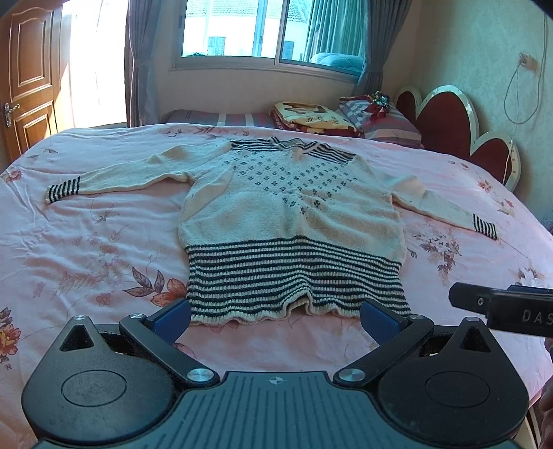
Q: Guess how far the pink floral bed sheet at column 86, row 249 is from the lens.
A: 31.1 cm
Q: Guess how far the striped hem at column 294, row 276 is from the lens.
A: 31.9 cm
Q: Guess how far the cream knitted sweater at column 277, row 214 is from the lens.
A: 41.2 cm
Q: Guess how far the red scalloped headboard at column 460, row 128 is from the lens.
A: 135.4 cm
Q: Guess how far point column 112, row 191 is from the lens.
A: 43.0 cm
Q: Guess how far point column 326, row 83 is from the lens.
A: 196.9 cm
